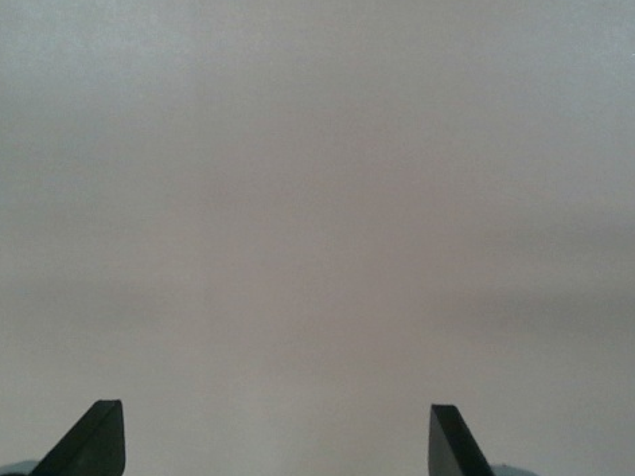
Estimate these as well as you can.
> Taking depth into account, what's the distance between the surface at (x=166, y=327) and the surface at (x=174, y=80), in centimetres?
Around 27.5 centimetres.
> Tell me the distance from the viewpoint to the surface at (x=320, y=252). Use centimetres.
That's 56.1 centimetres.
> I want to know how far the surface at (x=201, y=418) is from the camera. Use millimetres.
Around 624 millimetres.
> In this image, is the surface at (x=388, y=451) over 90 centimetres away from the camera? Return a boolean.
false
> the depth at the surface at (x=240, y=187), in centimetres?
55.0 centimetres.
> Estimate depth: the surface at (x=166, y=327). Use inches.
Depth: 23.5 inches.
